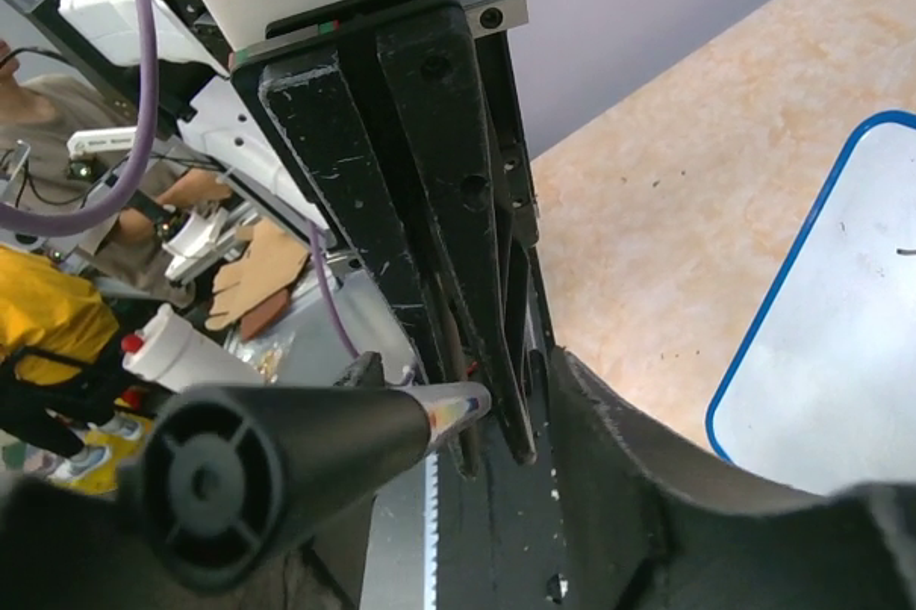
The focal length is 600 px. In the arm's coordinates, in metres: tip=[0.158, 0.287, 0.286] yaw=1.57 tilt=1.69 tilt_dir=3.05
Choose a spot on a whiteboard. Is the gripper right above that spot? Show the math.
Whiteboard: pixel (842, 391)
Where the gripper would land: (495, 386)
Offset right in the picture ≈ 0.080 m
Offset up in the picture ≈ 0.077 m
Picture right, in the arm's axes = (cos(yaw), sin(yaw)) = (cos(1.57), sin(1.57)) = (0.001, 1.000)
Picture up, in the arm's axes = (-sin(yaw), cos(yaw)) = (-1.000, 0.001)
Move = offset right × picture right + offset up × picture up = 0.080 × (0.001, 1.000) + 0.077 × (-1.000, 0.001) = (-0.077, 0.080) m
New position = tip + move = (0.158, 0.287) + (-0.077, 0.080) = (0.081, 0.367) m
Length of the move = √((-0.077)² + 0.080²) = 0.111 m
Lined up (within 0.02 m)? 0.111 ≥ 0.02, so no
